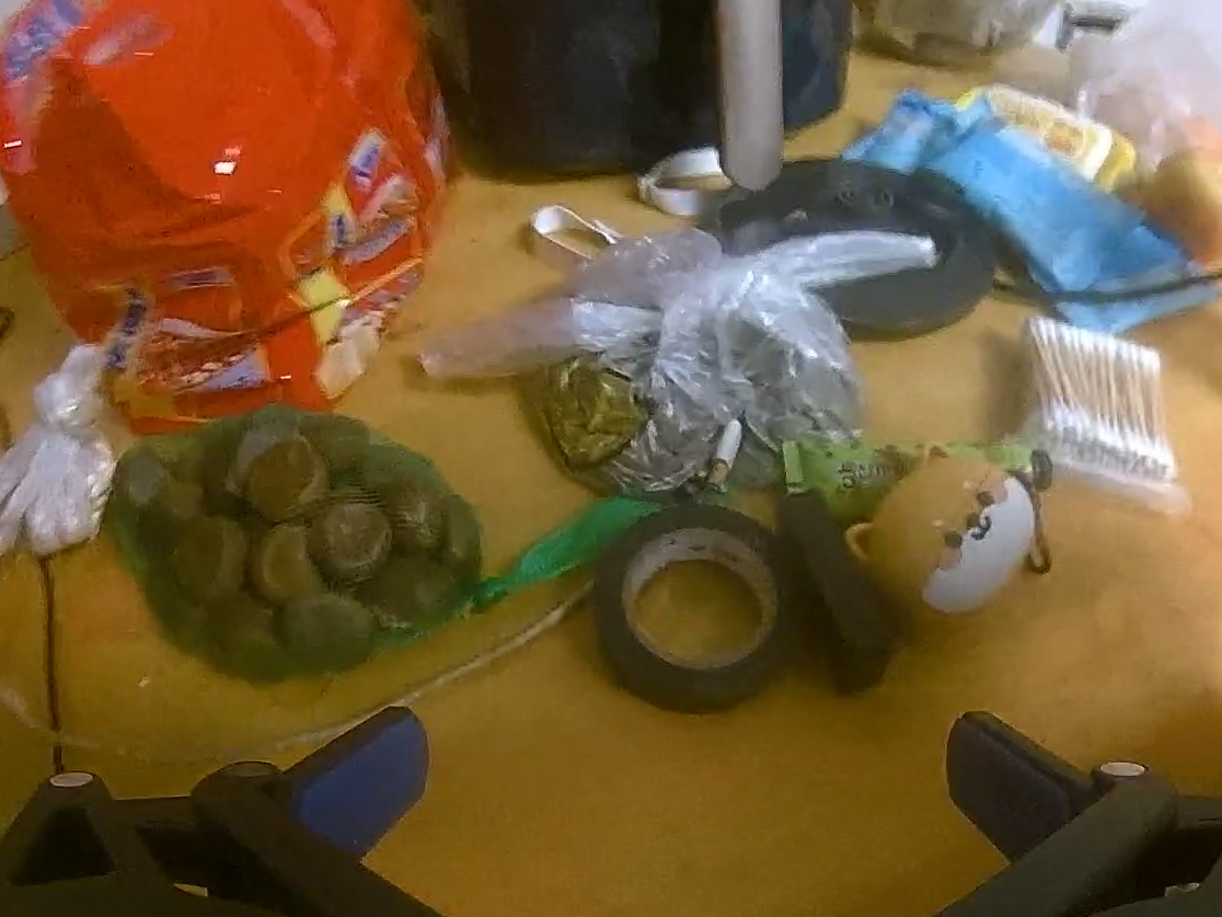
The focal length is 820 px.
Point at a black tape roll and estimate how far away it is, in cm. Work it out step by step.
Pixel: (680, 535)
Opposite edges: (693, 505), (693, 712)
Size in pixels = 712 - 505 = 207 px
True size ≈ 7.0 cm
Depth = focal length · true size / size in pixels = 820 · 7.0 / 207 = 27.7 cm
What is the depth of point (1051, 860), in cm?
7.3
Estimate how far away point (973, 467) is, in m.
0.26
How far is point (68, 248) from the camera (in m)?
0.21
